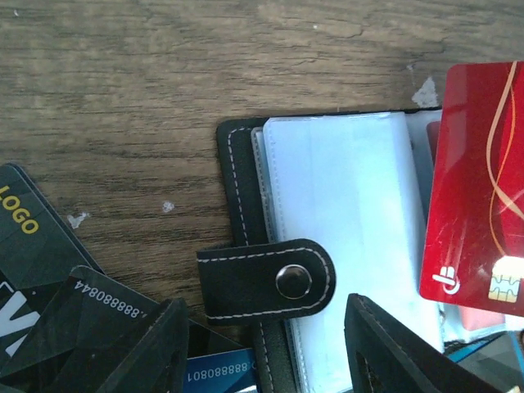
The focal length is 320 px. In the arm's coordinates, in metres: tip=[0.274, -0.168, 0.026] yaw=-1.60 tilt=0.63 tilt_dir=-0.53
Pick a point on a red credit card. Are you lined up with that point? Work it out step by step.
Red credit card: pixel (476, 221)
Where the gripper would land if lowered straight down: (267, 316)
Error right in the picture ≈ 0.072 m
Error up in the picture ≈ 0.028 m
Picture right, in the arm's axes = (cos(yaw), sin(yaw)) = (cos(-1.60), sin(-1.60)) = (-0.029, -1.000)
Picture up, in the arm's axes = (-sin(yaw), cos(yaw)) = (1.000, -0.029)
Move = error right * picture right + error up * picture up = 0.072 * (-0.029, -1.000) + 0.028 * (1.000, -0.029) = (0.026, -0.073) m
Target = tip + move = (0.274, -0.168) + (0.026, -0.073) = (0.300, -0.241) m
Length of the move = sqrt(0.026^2 + (-0.073)^2) = 0.077 m
Lined up (within 0.02 m)? 0.077 >= 0.02, so no
